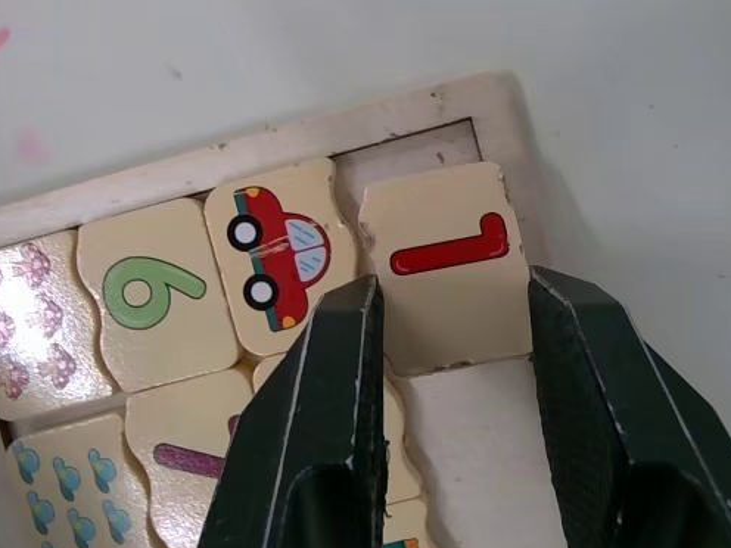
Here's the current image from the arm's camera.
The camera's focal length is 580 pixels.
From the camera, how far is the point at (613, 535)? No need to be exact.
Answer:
64 mm
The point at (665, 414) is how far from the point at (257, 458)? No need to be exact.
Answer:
46 mm
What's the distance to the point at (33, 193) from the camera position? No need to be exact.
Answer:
122 mm
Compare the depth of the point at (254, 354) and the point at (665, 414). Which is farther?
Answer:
the point at (254, 354)
